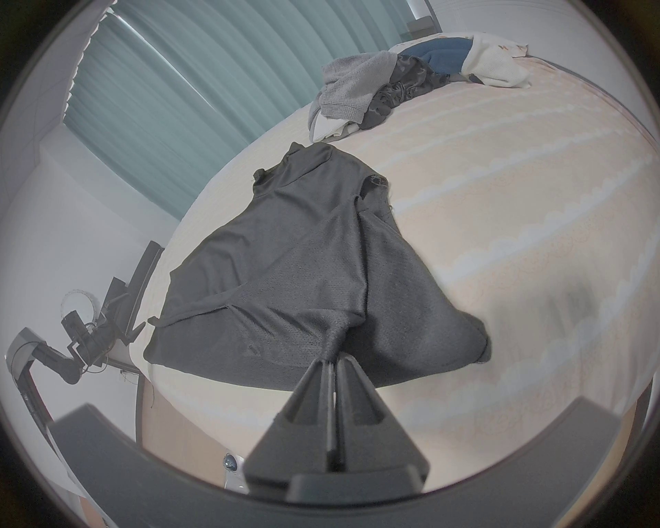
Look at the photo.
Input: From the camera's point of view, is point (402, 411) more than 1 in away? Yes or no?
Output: Yes.
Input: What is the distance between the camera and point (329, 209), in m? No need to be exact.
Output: Somewhere near 0.19 m.
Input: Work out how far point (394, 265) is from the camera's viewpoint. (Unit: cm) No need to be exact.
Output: 12 cm from the camera.
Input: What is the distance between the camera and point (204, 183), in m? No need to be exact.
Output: The depth is 1.61 m.
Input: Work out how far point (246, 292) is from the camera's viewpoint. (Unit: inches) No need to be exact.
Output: Around 7 in.
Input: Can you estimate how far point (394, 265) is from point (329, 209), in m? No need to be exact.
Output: About 0.11 m.
